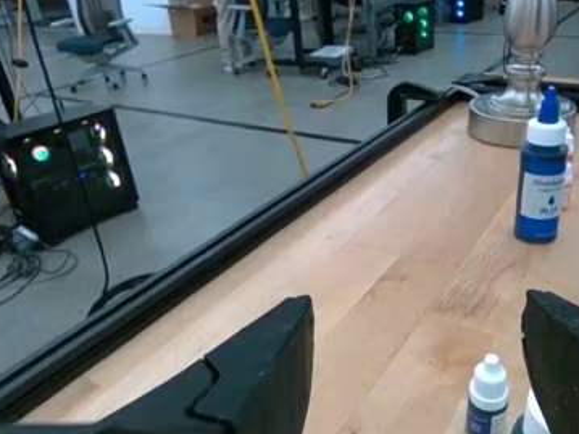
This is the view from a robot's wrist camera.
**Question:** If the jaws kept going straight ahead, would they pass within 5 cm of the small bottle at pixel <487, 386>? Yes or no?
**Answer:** No

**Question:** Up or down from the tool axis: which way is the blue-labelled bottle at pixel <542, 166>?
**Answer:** Go down.

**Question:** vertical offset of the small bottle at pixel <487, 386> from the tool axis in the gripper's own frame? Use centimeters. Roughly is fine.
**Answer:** Shift 10 cm down.

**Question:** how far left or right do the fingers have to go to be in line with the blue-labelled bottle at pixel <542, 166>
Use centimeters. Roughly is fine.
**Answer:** Best guess: 12 cm right.

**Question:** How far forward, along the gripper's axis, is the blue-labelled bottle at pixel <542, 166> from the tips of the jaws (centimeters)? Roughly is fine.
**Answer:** Roughly 28 cm ahead of the tips.

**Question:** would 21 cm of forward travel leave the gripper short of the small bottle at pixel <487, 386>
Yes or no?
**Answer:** No

